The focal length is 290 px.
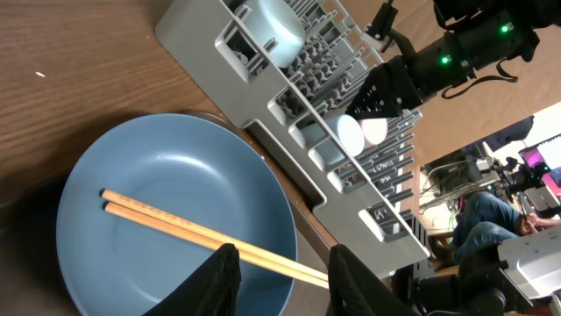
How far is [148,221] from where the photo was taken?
229mm

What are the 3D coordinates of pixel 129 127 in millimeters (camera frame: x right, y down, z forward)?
(-121, -24, 223)

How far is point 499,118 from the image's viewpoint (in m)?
0.789

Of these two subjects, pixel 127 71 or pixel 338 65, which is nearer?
pixel 127 71

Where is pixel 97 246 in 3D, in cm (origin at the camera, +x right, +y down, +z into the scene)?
(-13.5, 6.4, 20.6)

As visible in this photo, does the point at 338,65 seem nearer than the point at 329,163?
No

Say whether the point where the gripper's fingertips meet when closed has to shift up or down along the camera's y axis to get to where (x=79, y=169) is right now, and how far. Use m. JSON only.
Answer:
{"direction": "up", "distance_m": 0.026}

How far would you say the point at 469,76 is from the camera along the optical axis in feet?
1.074

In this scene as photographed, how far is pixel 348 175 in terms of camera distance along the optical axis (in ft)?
1.234

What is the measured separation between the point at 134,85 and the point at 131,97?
1.9 cm

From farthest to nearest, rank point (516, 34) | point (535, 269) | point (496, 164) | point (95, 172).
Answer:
point (496, 164)
point (535, 269)
point (516, 34)
point (95, 172)

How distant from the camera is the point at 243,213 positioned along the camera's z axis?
31.2cm

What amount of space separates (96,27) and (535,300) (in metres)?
0.625

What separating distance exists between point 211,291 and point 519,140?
341.4 centimetres

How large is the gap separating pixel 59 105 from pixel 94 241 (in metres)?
0.125

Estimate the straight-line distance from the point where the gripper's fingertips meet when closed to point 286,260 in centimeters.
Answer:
17.7

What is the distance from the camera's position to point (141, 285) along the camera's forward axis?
0.220 m

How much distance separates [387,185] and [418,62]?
222 millimetres

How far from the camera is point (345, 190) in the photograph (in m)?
0.378

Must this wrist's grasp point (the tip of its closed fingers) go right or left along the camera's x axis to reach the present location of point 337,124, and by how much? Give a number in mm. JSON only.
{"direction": "right", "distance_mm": 72}

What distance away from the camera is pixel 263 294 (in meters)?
0.261

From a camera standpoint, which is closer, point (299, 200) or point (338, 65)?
point (299, 200)

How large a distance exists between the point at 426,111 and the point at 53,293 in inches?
35.91

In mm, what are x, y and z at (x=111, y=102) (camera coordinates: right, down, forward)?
(-167, -55, 277)

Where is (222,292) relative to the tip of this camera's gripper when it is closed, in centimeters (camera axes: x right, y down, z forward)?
(-1.6, 0.4, -1.7)

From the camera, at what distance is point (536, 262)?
1.146 ft

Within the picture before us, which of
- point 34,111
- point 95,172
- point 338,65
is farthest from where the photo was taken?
point 338,65
